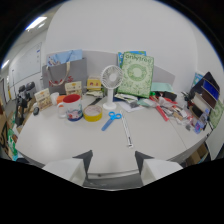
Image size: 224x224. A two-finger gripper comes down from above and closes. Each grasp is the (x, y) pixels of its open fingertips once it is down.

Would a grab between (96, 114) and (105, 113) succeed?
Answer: Yes

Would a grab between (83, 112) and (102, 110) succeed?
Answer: No

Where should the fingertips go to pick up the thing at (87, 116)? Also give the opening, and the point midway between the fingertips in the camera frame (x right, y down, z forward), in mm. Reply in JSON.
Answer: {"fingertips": [[95, 113], [104, 110]], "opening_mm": 47, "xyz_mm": [-57, -3, 405]}

